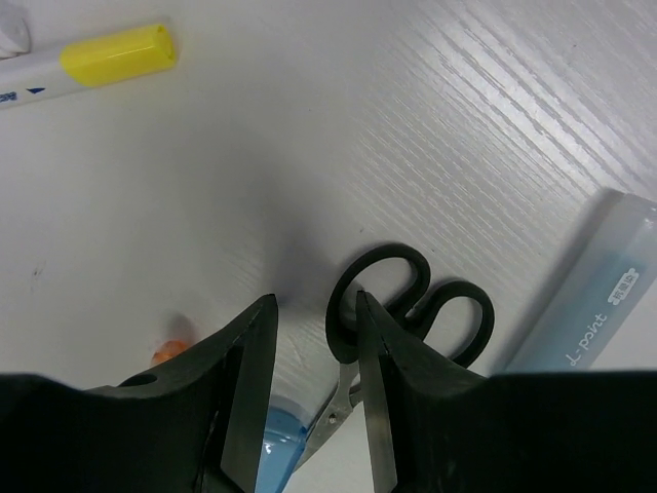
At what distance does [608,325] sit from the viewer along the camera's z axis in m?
0.139

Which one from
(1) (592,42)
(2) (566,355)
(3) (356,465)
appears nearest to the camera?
(1) (592,42)

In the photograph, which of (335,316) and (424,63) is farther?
(335,316)

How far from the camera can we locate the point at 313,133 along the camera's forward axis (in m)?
0.133

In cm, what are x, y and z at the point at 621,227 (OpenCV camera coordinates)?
(9.5, -0.7, 13.1)

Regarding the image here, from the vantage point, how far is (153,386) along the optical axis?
0.068 m

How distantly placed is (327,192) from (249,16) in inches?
2.31

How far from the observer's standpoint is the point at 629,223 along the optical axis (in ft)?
0.427

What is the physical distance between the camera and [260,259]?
0.489 feet

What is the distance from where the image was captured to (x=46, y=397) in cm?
3.4

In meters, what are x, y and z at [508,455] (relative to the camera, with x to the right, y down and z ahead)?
(0.014, 0.016, 0.031)

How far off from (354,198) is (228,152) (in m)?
0.045

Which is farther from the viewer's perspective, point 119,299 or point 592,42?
point 119,299

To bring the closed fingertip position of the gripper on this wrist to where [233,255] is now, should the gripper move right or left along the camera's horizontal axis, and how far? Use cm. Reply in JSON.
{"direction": "left", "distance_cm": 3.0}

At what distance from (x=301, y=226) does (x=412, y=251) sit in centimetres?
4.0

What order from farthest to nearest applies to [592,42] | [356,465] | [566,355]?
[356,465] → [566,355] → [592,42]

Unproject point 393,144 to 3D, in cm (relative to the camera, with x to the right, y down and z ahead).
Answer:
(2.1, -3.4, 13.3)

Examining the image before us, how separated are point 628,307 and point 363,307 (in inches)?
3.63

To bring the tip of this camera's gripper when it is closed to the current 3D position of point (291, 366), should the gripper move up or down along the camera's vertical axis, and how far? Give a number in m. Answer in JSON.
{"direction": "down", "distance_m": 0.028}

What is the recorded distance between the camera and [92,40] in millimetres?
120

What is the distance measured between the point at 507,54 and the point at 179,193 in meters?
0.116

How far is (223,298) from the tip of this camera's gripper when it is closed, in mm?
36

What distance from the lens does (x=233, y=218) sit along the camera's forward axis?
0.472ft

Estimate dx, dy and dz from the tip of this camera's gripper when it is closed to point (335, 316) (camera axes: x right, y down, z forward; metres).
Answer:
(0.007, 0.006, 0.002)

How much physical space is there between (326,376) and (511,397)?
140 mm

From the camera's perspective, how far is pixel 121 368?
168mm

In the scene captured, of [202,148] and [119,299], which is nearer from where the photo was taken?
[202,148]
